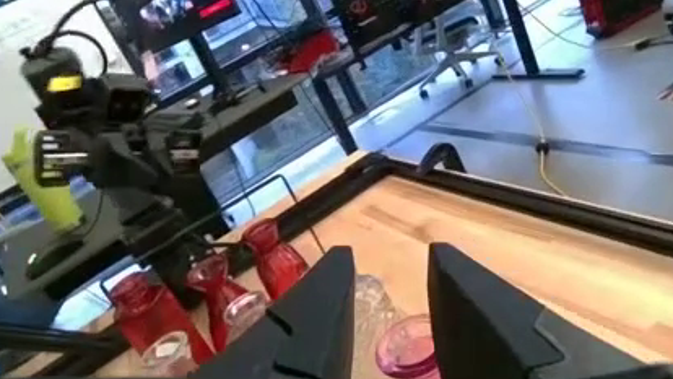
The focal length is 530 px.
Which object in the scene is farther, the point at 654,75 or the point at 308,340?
the point at 654,75

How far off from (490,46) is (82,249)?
3509 millimetres

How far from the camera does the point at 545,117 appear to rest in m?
2.92

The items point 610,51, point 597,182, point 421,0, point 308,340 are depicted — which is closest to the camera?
point 308,340

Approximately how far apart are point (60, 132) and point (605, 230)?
1.821 feet

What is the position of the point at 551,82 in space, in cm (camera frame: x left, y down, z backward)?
(-137.2, -68.5, -332.7)

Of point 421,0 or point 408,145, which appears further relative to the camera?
point 408,145

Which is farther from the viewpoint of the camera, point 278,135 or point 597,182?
point 278,135

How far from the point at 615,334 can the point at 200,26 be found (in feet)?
3.79

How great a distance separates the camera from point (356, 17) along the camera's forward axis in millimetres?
2475

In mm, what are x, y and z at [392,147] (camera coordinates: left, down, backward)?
(-381, -289, -3579)

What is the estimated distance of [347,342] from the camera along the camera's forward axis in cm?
8.1

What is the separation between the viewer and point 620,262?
1.567ft

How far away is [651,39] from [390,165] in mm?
3074

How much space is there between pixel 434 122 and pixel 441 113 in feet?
0.41

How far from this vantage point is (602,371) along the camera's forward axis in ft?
0.19

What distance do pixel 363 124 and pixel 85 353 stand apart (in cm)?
335.0

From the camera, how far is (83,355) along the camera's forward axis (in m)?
0.75

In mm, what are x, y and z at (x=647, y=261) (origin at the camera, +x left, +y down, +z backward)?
(-276, 63, -465)

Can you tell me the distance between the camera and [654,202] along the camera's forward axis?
1.88 metres

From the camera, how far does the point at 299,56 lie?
281.3 centimetres

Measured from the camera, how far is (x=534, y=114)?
300.8 cm

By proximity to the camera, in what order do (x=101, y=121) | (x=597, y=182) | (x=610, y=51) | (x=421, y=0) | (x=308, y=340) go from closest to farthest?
(x=308, y=340), (x=101, y=121), (x=597, y=182), (x=421, y=0), (x=610, y=51)
